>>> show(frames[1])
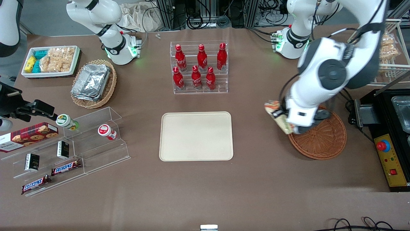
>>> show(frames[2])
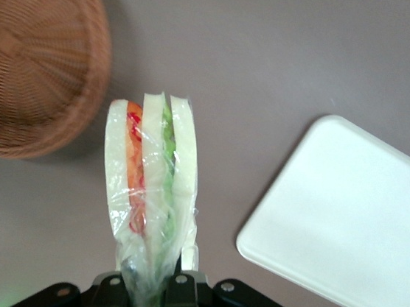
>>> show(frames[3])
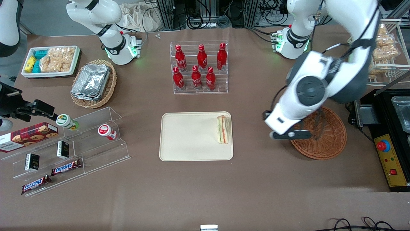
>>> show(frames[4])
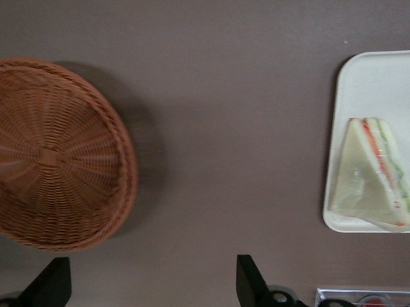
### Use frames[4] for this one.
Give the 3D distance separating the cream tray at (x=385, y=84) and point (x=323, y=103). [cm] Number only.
8.0

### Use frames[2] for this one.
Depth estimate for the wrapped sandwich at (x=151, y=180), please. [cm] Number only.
12.3

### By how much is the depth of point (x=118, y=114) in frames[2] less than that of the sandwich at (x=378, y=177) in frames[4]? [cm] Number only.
28.9

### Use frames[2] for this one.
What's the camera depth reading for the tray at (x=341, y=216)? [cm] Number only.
46.1

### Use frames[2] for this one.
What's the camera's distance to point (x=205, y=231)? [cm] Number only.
47.2

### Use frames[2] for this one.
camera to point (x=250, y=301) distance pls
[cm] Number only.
10.0

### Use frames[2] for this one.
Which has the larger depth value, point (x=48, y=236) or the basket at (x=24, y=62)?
point (x=48, y=236)

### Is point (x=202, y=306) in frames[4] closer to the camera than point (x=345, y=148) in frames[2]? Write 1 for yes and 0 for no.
0

